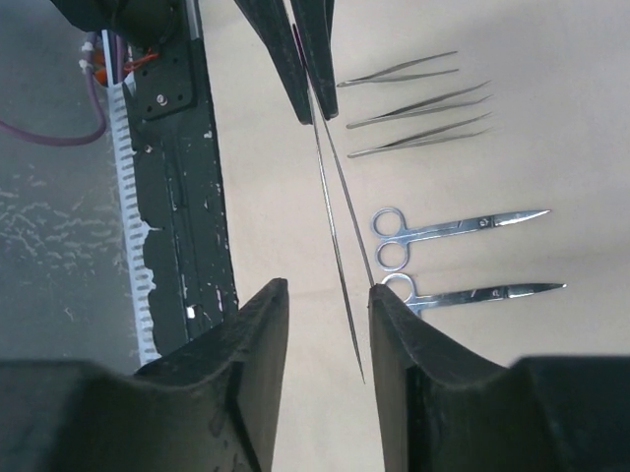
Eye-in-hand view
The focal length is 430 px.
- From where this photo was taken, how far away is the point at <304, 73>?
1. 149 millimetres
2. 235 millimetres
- 1
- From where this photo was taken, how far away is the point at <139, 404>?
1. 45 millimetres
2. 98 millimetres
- 1
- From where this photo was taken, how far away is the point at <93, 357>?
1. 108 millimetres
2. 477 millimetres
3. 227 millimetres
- 2
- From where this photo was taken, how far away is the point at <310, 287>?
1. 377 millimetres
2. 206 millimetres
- 1
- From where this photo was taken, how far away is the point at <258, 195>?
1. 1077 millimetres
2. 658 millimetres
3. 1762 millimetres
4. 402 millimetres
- 4
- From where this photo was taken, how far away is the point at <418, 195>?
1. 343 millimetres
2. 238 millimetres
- 1
